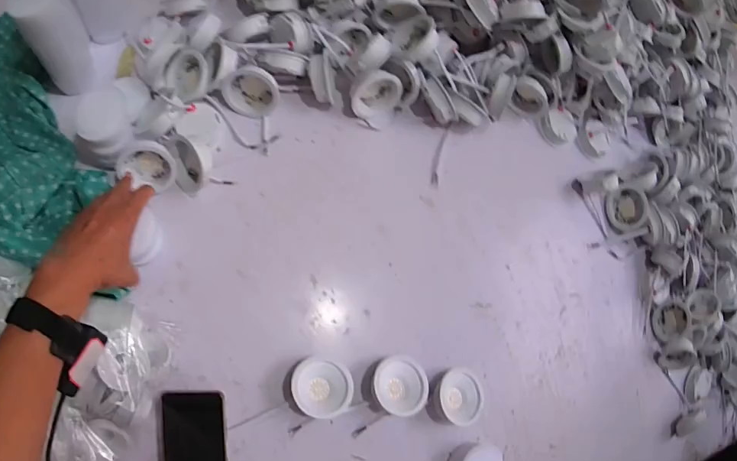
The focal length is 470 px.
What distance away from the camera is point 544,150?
0.694m

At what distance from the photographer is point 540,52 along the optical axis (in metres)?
0.665

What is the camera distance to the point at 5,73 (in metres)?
0.508

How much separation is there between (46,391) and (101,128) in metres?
0.295

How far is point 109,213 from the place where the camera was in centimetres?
39.4

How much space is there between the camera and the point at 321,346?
1.794 feet

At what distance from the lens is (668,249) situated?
0.701m

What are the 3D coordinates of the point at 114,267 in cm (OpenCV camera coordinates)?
(-23.2, 3.4, 38.7)

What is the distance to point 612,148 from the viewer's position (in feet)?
2.387

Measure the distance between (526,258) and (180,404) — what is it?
0.497 metres

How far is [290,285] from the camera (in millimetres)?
555

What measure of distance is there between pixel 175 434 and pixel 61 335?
0.747 feet

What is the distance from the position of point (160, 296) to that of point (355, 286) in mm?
235

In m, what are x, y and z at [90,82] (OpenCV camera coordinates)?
(-0.371, -0.211, 0.542)

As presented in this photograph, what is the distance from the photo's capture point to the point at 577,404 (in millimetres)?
626

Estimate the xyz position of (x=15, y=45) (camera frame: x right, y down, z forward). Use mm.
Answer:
(-515, -295, 523)

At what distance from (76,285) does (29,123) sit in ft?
1.043
